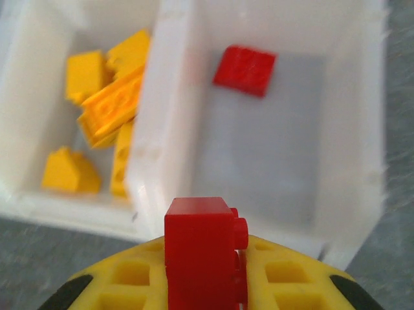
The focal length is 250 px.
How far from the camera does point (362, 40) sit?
0.137 m

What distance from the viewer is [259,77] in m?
0.204

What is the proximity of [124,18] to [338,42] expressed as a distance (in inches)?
6.51

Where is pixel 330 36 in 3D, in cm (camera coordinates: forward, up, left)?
(18.6, 8.6, -9.0)

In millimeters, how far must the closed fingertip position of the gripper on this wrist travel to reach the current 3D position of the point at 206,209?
26

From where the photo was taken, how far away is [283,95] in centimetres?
21.4

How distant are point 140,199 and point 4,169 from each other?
0.108m

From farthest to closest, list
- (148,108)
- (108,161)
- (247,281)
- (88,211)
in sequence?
(108,161) > (88,211) > (148,108) > (247,281)

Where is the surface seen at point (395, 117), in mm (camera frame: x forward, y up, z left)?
(199, 28, -147)

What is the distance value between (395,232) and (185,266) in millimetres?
185

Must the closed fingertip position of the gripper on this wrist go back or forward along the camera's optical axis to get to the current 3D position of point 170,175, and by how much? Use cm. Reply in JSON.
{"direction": "forward", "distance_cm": 6.0}

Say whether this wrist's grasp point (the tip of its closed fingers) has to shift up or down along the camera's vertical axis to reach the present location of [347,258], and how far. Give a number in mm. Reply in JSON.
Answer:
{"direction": "down", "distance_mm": 26}

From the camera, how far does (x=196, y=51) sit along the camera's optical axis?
0.579 feet

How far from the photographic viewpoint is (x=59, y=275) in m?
0.217

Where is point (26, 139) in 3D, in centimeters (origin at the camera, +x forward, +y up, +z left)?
(18.9, 1.0, 13.8)

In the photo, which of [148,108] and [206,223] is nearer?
[206,223]

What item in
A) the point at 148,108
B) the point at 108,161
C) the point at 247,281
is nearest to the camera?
the point at 247,281

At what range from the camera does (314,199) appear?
0.194 meters

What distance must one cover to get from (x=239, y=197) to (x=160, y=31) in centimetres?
13.3

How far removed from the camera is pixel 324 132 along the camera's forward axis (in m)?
0.196

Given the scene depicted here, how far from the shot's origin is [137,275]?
0.071 meters

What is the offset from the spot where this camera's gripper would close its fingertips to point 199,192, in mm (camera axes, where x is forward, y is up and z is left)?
(115, 2, 8)

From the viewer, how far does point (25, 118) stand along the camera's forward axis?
0.608 ft

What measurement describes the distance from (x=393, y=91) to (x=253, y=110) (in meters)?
0.114

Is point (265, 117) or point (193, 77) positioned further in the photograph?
point (265, 117)

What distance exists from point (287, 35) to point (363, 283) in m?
0.192
